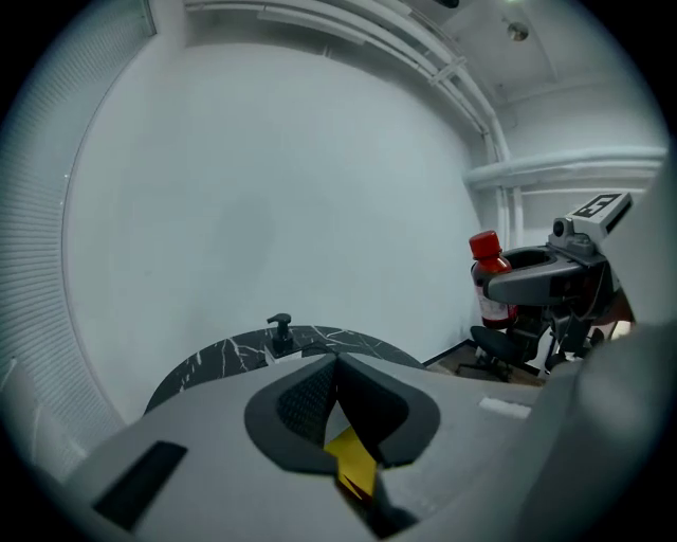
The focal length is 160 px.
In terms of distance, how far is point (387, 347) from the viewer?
1.938 feet

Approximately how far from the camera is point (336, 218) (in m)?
0.847

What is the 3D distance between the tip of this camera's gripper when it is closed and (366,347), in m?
0.550

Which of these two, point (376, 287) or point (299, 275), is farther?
point (376, 287)

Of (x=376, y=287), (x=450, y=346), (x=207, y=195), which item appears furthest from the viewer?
(x=450, y=346)

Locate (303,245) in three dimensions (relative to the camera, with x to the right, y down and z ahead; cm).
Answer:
(-17.6, -13.2, 78.7)

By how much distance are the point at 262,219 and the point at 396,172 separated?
926mm

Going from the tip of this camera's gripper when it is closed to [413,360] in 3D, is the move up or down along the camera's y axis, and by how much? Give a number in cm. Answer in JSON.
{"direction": "down", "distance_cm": 26.7}

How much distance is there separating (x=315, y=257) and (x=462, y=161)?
199.2cm

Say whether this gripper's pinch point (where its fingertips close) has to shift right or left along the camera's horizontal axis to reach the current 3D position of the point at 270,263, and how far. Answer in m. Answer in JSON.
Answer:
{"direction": "left", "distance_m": 0.331}

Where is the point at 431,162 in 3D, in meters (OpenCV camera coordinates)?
(0.805, -0.944, 1.114)

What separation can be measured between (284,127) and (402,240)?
1001mm

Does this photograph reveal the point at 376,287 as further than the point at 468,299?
No

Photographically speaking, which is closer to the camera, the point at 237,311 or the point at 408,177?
the point at 237,311

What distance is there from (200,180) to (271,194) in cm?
34.4

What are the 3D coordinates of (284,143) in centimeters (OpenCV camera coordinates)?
(-28.1, -66.4, 67.6)

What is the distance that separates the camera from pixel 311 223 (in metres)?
0.792

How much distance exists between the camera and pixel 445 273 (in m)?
1.295

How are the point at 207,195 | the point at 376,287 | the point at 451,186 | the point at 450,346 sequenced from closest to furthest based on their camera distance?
the point at 207,195 → the point at 376,287 → the point at 451,186 → the point at 450,346

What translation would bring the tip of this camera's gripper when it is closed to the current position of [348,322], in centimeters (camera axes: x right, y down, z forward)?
(5.5, 25.8, 83.5)

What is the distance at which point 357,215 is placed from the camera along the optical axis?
2.928 ft

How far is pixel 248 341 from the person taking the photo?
57.0 centimetres

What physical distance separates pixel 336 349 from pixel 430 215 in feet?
3.944

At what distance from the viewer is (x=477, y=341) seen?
44.47 inches

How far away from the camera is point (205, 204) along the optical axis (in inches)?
22.09

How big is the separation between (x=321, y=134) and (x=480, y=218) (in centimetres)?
197.5

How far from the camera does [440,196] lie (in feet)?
3.893
